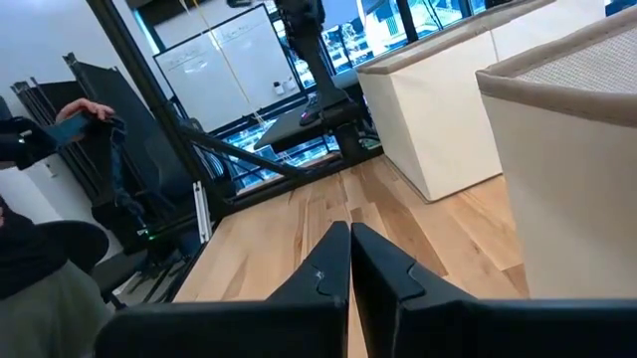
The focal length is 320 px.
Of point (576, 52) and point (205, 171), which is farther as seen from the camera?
point (205, 171)

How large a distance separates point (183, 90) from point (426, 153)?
3654 millimetres

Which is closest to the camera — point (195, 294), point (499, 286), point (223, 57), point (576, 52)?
point (576, 52)

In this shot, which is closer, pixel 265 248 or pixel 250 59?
pixel 265 248

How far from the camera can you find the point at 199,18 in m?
3.345

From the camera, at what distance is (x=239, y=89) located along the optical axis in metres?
3.557

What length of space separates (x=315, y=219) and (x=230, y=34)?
337.7cm

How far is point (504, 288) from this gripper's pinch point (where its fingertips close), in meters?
0.254

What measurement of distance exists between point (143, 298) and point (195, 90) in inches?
85.15

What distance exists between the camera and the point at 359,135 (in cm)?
77.1

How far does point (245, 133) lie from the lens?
3718mm

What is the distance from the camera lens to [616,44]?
0.160 meters

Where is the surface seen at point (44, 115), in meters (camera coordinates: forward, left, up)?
(2.575, 2.263, 0.519)

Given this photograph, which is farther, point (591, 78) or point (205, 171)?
point (205, 171)

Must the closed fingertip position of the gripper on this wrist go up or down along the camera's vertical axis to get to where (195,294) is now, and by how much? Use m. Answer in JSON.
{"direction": "down", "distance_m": 0.163}

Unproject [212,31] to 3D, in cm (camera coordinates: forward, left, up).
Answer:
(337.3, 118.2, 156.7)

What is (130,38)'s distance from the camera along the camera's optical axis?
0.673 metres

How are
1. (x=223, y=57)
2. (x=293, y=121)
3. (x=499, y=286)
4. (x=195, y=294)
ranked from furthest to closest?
(x=223, y=57), (x=293, y=121), (x=195, y=294), (x=499, y=286)

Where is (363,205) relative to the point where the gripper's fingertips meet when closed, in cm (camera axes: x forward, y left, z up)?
(45.3, -5.7, -2.5)

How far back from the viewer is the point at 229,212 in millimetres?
814

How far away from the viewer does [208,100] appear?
11.728 feet

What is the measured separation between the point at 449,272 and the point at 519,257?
69 mm

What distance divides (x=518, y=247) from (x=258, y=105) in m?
3.538

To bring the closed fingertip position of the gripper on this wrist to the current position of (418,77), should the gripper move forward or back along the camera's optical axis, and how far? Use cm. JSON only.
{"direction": "forward", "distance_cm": 29.0}

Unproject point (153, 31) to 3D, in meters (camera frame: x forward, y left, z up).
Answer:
(3.378, 1.807, 1.573)

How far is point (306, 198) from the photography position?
0.704 m

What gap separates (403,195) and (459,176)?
0.343ft
